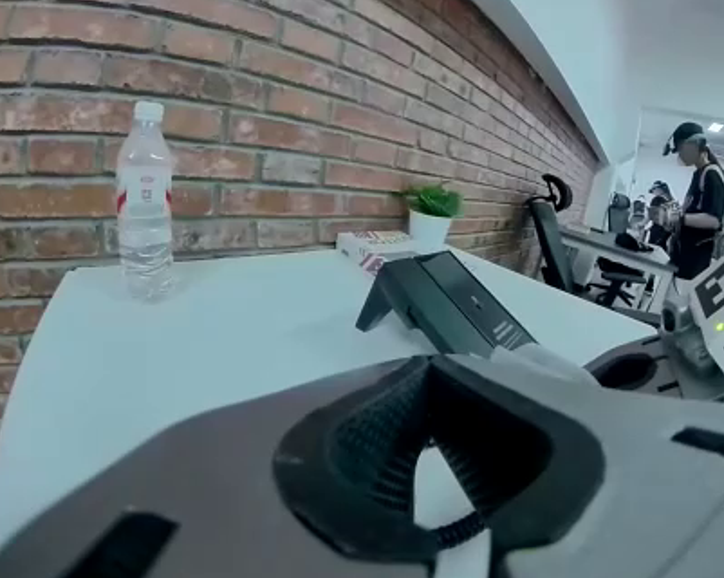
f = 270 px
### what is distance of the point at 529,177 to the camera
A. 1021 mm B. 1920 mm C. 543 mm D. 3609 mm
A. 1021 mm

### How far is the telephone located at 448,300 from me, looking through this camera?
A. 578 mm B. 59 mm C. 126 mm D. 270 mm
D. 270 mm

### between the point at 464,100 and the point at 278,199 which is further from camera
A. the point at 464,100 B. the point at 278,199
A. the point at 464,100

